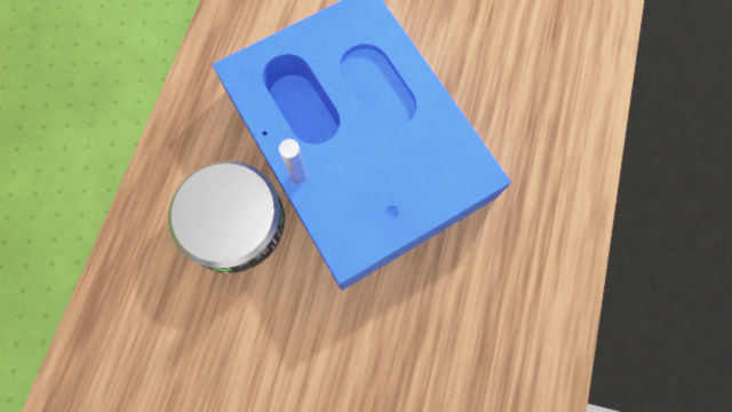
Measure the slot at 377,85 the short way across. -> approx. 4.0 cm
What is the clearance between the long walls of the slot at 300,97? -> approx. 3.9 cm
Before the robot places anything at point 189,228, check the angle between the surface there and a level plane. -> approx. 0°
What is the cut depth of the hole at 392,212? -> approx. 0.3 cm
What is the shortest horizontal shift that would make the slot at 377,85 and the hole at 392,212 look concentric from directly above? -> approx. 10.6 cm
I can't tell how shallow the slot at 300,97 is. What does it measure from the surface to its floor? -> approx. 3.3 cm
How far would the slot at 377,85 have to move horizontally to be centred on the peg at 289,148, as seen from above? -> approx. 9.8 cm
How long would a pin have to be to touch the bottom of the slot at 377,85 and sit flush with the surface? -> approx. 0.7 cm
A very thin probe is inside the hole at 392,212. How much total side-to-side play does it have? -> approx. 1.0 cm
